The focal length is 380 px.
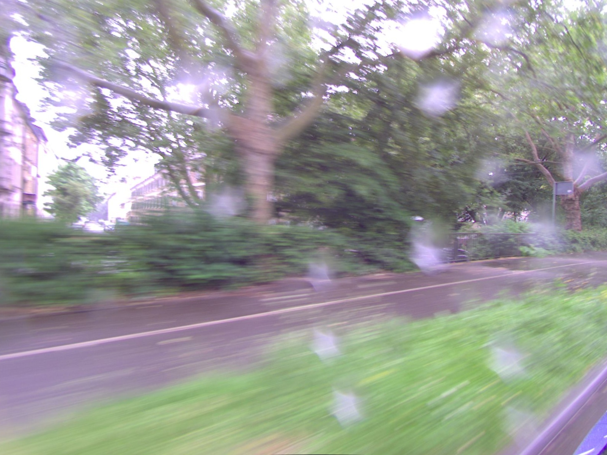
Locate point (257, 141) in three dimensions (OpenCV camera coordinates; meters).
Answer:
(-0.93, -1.68, 7.73)

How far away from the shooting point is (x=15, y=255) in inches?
201

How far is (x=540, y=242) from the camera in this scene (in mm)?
16363

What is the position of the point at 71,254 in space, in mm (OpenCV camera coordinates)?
(-3210, 354, 5355)

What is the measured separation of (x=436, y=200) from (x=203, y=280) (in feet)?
25.1

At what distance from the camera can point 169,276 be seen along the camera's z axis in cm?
653

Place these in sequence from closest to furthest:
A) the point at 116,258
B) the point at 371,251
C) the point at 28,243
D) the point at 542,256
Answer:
the point at 28,243
the point at 116,258
the point at 371,251
the point at 542,256

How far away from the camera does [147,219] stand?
6.04 metres

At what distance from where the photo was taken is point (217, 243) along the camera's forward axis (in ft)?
21.0

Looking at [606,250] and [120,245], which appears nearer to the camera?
[120,245]

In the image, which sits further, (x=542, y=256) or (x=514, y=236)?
(x=514, y=236)

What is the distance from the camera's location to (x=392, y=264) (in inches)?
381

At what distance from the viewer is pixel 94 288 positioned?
18.6 ft

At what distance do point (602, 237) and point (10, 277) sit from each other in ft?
87.6

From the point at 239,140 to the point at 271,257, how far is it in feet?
7.74

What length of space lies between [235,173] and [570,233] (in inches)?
702

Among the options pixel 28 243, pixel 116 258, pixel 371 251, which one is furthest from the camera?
pixel 371 251

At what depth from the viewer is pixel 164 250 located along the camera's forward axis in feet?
19.8

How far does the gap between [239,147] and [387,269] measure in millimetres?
4843

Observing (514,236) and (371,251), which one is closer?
(371,251)

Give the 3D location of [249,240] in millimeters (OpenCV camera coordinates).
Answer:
(-996, 233, 7106)

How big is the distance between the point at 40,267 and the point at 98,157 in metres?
19.8

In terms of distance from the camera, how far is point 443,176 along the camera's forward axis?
37.1ft
